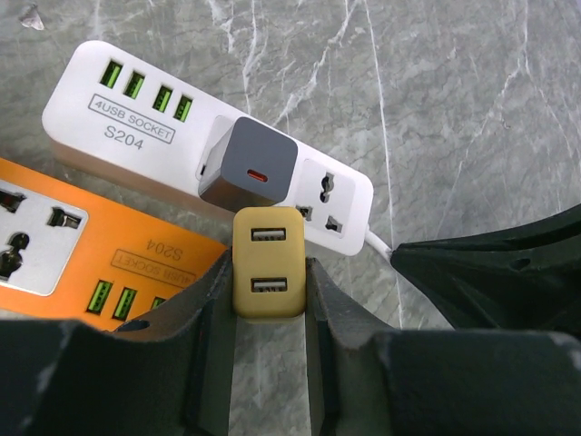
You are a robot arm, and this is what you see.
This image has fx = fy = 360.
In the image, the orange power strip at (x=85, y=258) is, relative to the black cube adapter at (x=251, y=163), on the left.
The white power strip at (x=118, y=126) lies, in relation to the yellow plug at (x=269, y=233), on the left side of it in the image.
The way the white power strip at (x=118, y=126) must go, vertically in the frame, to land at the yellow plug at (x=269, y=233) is down.
